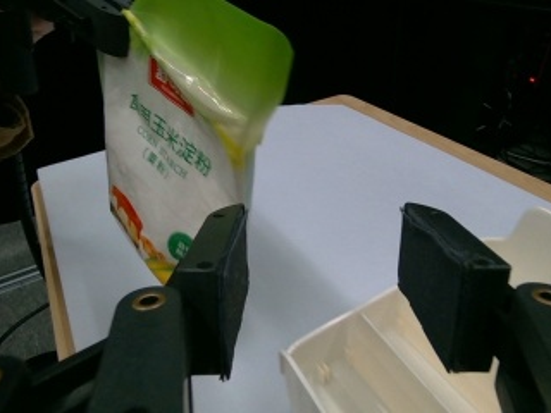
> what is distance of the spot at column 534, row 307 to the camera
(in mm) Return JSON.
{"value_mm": 59}
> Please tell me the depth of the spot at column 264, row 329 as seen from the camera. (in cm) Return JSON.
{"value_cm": 31.0}
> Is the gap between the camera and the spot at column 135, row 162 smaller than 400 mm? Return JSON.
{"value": true}
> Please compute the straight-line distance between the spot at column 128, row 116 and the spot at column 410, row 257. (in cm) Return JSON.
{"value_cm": 18.7}
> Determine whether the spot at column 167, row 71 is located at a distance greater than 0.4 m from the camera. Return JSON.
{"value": false}
